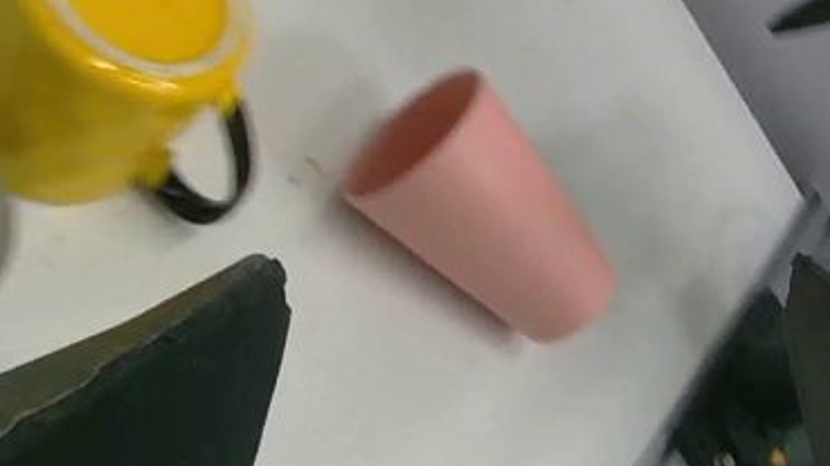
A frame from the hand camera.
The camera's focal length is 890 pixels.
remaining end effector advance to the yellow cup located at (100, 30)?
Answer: 0.123 meters
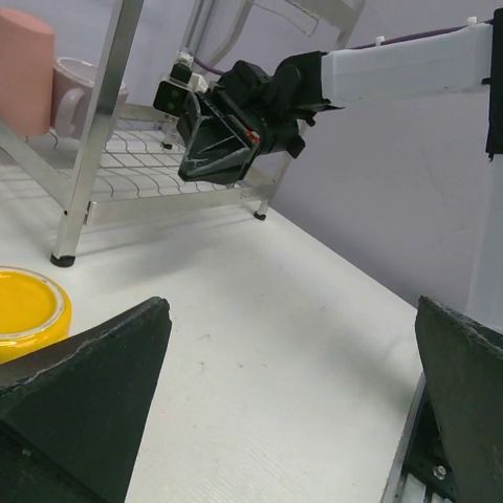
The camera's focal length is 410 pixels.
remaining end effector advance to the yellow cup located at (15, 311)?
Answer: 0.059 meters
